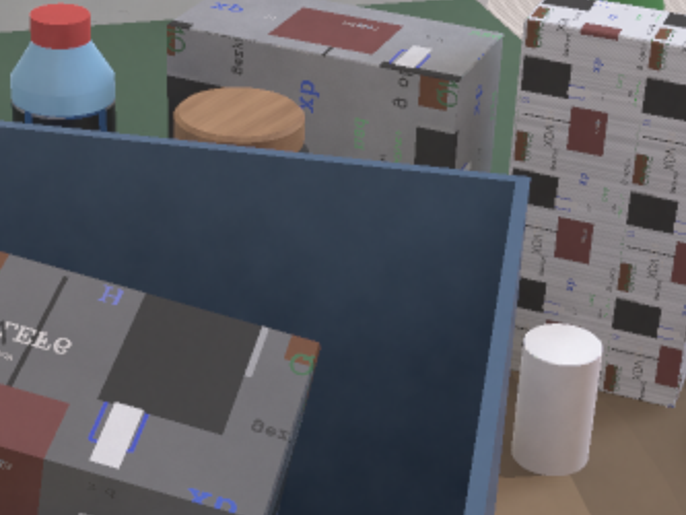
Which object has the greater depth, the spot at (419, 108) or the spot at (526, 400)?
Answer: The spot at (419, 108)
Looking at this photo, what's the depth of the spot at (143, 468)?
Answer: 0.445 m
What's the depth to the cylinder at pixel (557, 398)?
Answer: 0.678 m
Calculate the distance from the spot at (419, 108) to the cylinder at pixel (557, 398).
Answer: 0.189 m
i need the depth for the spot at (188, 417)
Answer: 0.462 m
If I drew a straight line from the spot at (526, 400) to the spot at (143, 468), how long would it be?
Answer: 0.274 m
which of the spot at (126, 231) and the spot at (349, 44) does the camera see from farther away
Answer: The spot at (349, 44)
Between the spot at (188, 417) and the spot at (336, 513), how far is it?
Answer: 0.181 m
